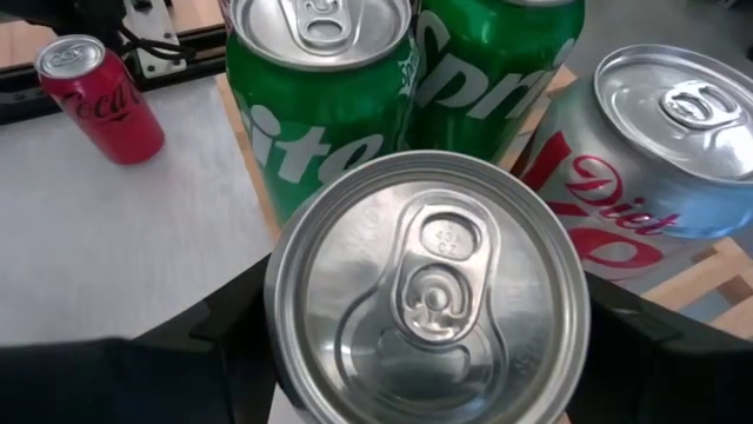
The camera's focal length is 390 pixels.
If the Diet Coke can at (642, 153) were pushed sideways toward the image's nearest edge, would it go right or left?
Answer: right
Is it wrong to say that the silver can at (430, 283) sits left of the Diet Coke can at (642, 153) from the camera's point of view?
Answer: no
